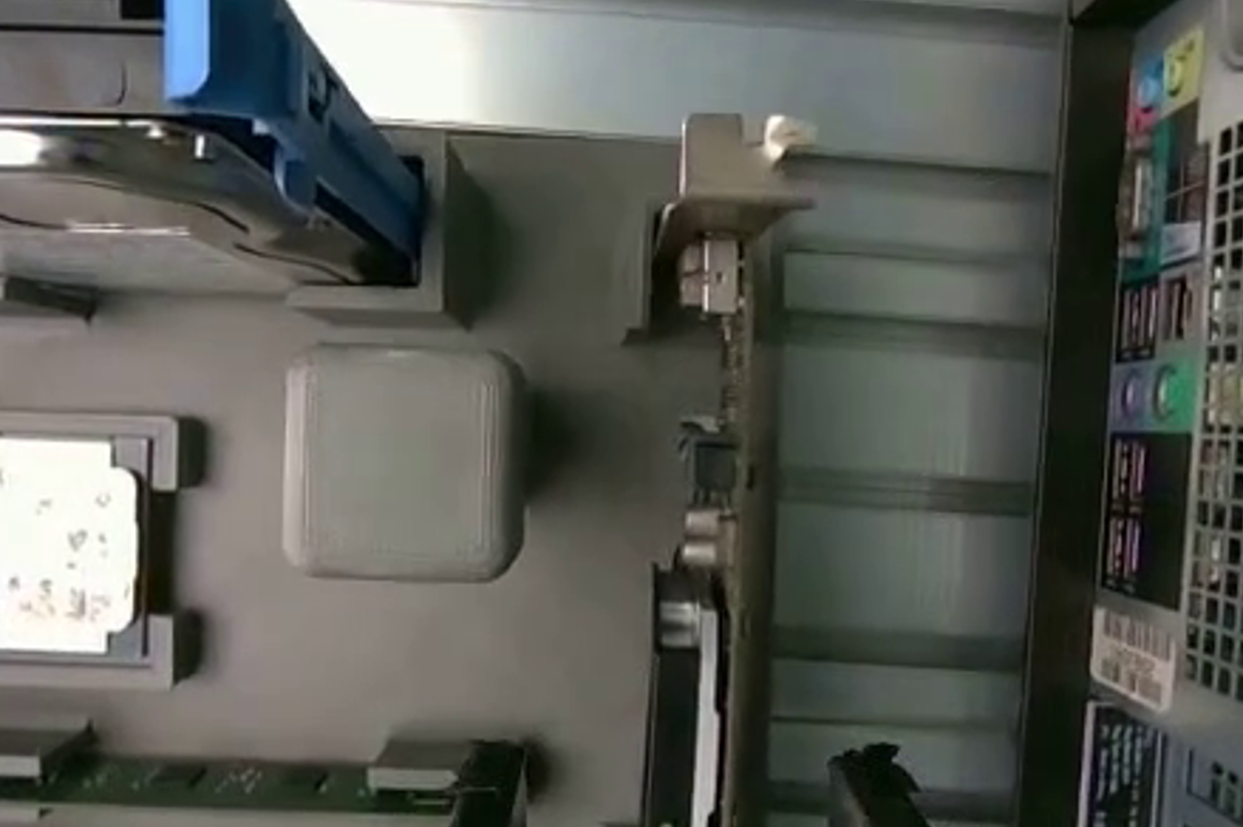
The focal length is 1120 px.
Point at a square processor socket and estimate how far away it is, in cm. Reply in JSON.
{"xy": [63, 499], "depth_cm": 26.0}
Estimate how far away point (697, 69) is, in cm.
27.9
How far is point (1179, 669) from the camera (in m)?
0.23
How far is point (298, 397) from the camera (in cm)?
13.6
